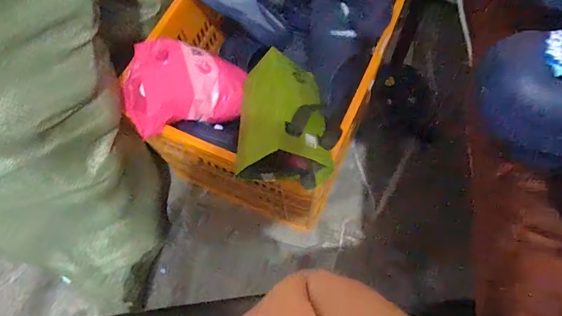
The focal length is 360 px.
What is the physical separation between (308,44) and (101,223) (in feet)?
2.004

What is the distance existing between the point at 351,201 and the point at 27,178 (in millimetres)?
738

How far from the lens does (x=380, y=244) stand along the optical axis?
37.34 inches

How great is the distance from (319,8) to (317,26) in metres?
0.038

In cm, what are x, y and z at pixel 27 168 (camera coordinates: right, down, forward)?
(-39.9, 1.7, 57.2)

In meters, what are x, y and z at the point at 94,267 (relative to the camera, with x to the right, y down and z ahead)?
(-0.451, 0.264, 0.880)

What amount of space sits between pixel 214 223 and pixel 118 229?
0.887 ft

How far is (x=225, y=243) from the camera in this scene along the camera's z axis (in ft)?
3.288

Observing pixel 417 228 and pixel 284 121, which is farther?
pixel 417 228

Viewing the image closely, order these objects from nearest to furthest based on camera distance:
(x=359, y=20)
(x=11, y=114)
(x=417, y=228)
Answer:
(x=11, y=114), (x=359, y=20), (x=417, y=228)

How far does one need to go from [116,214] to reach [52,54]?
380 millimetres

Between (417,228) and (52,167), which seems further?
(417,228)

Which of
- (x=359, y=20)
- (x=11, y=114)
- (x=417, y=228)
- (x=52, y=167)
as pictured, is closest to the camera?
(x=11, y=114)

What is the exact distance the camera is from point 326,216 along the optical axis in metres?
1.007

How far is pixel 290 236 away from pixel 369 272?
0.748ft

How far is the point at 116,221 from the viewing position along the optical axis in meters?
0.803

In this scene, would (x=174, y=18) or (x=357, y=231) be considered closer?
(x=174, y=18)

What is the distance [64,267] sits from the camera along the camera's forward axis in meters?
0.798

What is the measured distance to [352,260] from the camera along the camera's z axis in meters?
0.961

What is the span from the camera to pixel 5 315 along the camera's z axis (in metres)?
0.975

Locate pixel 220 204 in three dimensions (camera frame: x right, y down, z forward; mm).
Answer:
(-173, 133, 1034)

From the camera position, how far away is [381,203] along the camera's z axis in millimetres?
1004

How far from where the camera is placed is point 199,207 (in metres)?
1.038
